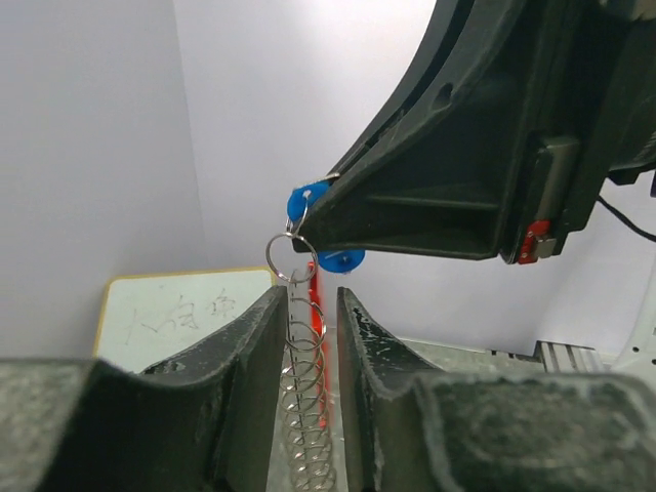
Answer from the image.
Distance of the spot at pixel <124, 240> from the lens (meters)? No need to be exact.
0.72 m
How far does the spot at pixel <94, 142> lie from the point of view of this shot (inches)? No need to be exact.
25 in
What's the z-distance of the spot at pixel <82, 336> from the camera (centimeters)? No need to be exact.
67 cm
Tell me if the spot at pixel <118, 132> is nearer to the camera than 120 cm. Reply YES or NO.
YES
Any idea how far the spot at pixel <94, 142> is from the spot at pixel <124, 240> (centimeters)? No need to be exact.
18 cm
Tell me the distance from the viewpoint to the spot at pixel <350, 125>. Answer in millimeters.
715 mm
